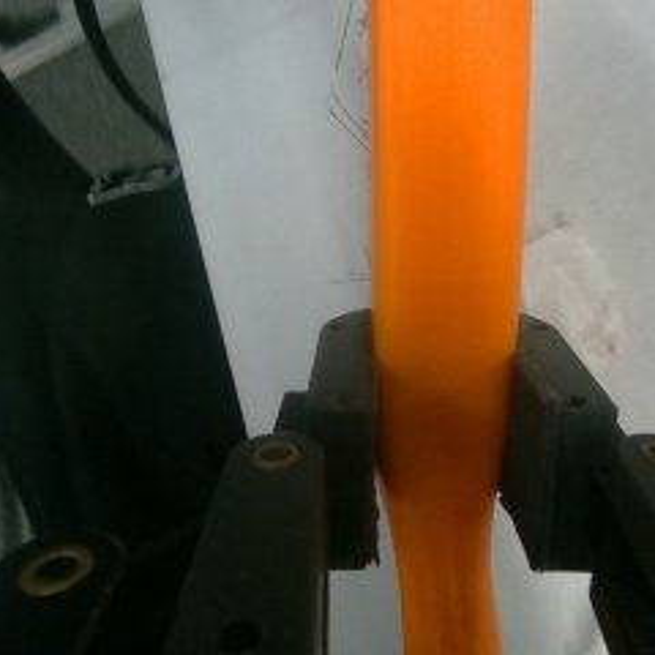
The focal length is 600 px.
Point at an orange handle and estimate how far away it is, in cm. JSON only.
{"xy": [451, 45], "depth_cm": 7.9}
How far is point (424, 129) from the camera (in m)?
0.08
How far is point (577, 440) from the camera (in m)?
0.07
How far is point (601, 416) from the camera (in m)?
0.07
